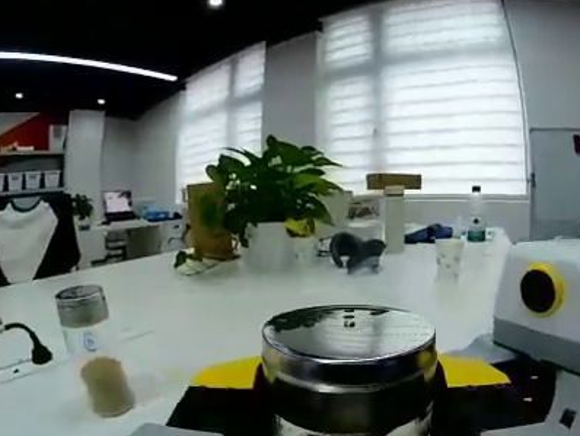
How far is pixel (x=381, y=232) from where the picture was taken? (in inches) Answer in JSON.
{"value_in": 39.7}

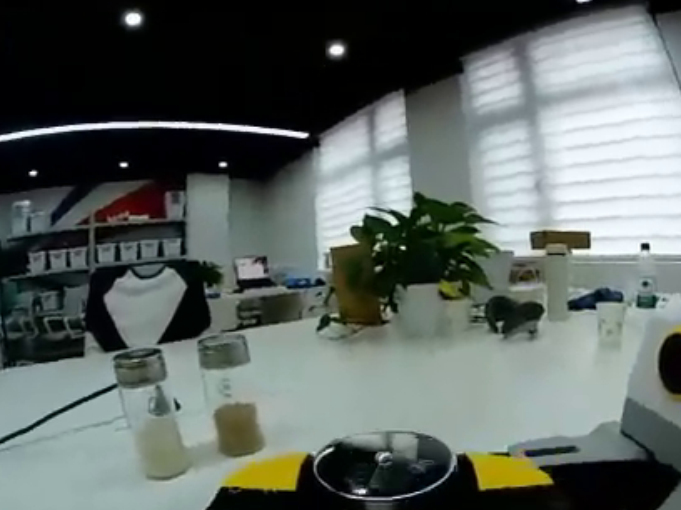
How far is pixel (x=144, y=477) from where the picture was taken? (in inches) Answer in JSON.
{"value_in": 10.2}

